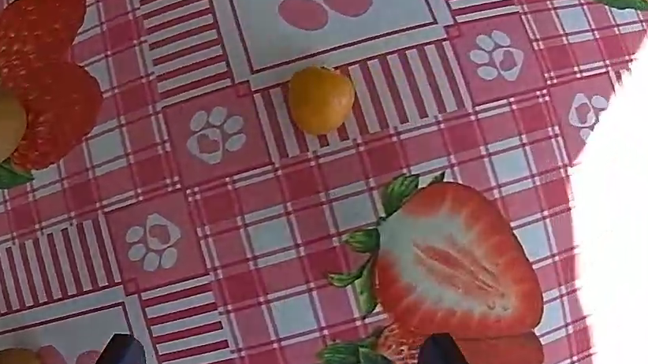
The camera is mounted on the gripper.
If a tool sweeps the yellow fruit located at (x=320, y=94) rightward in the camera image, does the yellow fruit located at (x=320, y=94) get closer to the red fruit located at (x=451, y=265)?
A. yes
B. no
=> A
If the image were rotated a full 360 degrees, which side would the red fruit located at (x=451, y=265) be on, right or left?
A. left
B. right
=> B
